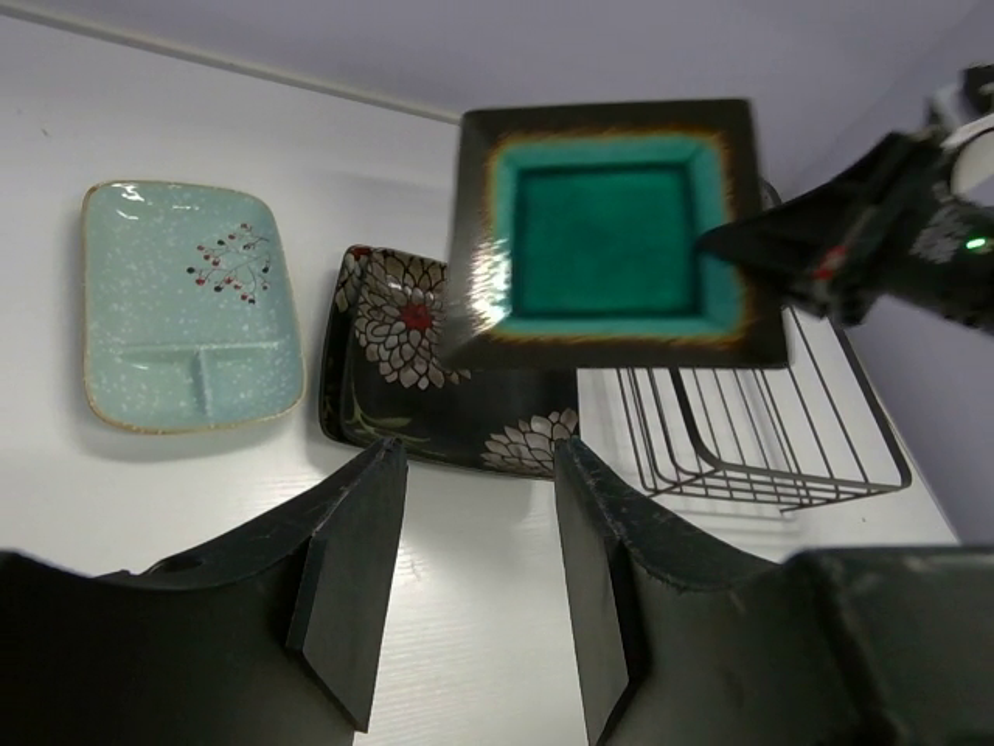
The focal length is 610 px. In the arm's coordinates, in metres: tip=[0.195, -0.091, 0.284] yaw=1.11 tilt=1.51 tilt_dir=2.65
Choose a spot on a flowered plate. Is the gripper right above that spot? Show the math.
Flowered plate: at (491, 420)
Spot straight below the gripper: (304, 657)
Offset right in the image ≈ 0.111 m
Offset up in the image ≈ 0.179 m
Image right, in the arm's axes = (cos(yaw), sin(yaw)) = (cos(1.11), sin(1.11)) = (0.445, 0.896)
Image up, in the arm's axes = (-sin(yaw), cos(yaw)) = (-0.896, 0.445)
Move = offset right * image right + offset up * image up = 0.111 * (0.445, 0.896) + 0.179 * (-0.896, 0.445) = (-0.111, 0.179) m
Goal = tip + move = (0.195, -0.091) + (-0.111, 0.179) = (0.084, 0.088) m
Length of the move = sqrt((-0.111)^2 + 0.179^2) = 0.211 m
Lined up (within 0.02 m)? 0.211 >= 0.02, so no
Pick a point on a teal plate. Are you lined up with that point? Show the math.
Teal plate: at (191, 317)
Spot straight below the gripper: (304, 657)
Offset right in the image ≈ -0.118 m
Offset up in the image ≈ 0.213 m
Image right, in the arm's axes = (cos(yaw), sin(yaw)) = (cos(1.11), sin(1.11)) = (0.445, 0.896)
Image up, in the arm's axes = (-sin(yaw), cos(yaw)) = (-0.896, 0.445)
Move = offset right * image right + offset up * image up = -0.118 * (0.445, 0.896) + 0.213 * (-0.896, 0.445) = (-0.243, -0.011) m
Goal = tip + move = (0.195, -0.091) + (-0.243, -0.011) = (-0.048, -0.102) m
Length of the move = sqrt((-0.243)^2 + (-0.011)^2) = 0.243 m
Lined up (within 0.02 m)? 0.243 >= 0.02, so no
